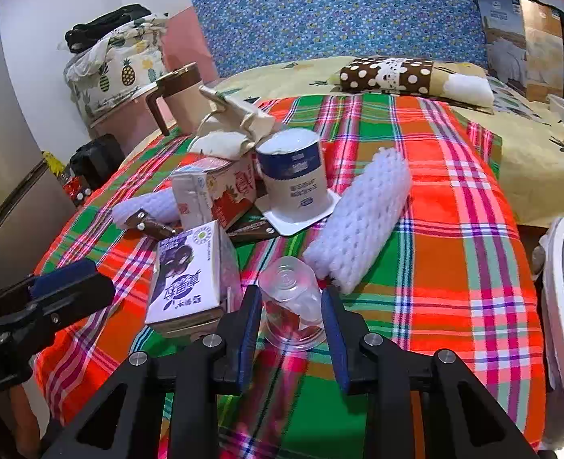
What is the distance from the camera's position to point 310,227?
0.190 meters

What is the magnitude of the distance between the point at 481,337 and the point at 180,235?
0.203 metres

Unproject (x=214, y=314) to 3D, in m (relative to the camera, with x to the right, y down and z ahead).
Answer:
(-0.034, 0.043, 0.118)

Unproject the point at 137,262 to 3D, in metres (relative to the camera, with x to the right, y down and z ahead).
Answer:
(-0.140, 0.032, 0.209)

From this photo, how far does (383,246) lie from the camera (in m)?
0.160

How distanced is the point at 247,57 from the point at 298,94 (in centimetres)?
79.6

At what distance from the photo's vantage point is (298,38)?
1.070 meters

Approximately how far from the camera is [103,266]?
21.9cm

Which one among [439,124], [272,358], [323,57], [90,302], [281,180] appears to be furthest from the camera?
[323,57]

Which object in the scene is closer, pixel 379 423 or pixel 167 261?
pixel 379 423

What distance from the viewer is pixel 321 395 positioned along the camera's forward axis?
0.337ft

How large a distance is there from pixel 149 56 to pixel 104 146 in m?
0.479

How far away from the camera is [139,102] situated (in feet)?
2.875

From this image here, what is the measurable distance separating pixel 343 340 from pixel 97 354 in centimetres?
19.0

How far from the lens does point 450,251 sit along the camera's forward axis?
143 millimetres

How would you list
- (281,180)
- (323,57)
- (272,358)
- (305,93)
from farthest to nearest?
(323,57), (305,93), (281,180), (272,358)

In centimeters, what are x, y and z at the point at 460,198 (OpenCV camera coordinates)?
(14.9, -2.7, 16.8)

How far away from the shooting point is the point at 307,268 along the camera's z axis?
0.452 ft

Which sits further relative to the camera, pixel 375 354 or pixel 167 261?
pixel 167 261

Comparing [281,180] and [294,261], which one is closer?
[294,261]

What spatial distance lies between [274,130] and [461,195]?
167 mm

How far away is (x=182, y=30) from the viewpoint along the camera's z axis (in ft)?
3.616

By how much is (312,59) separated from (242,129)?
1294mm
